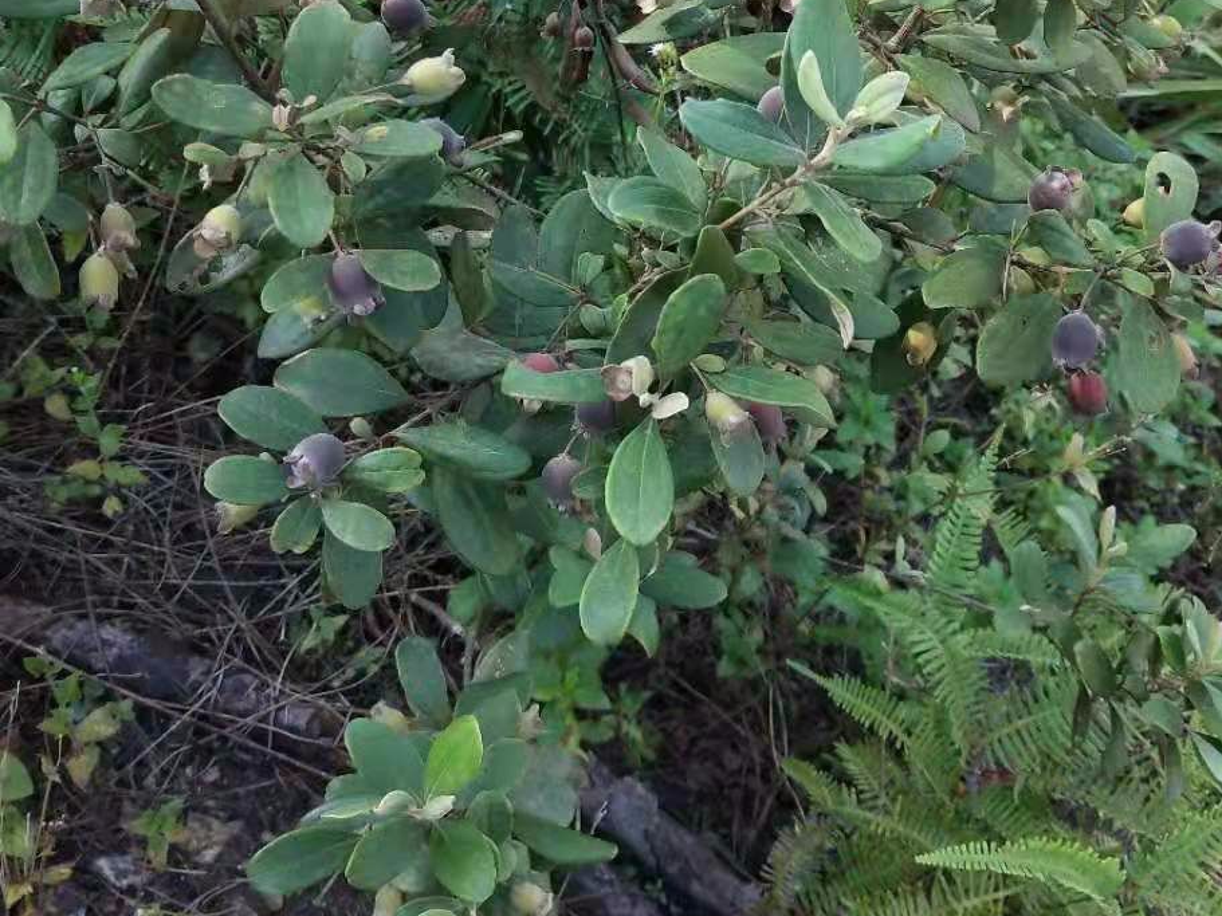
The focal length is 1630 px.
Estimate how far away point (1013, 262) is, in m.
0.598
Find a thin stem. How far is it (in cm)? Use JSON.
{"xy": [215, 16], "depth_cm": 52.8}
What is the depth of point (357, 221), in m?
0.555
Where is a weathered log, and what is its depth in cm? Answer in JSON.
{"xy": [665, 846], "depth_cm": 97.8}
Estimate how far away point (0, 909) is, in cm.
83.6
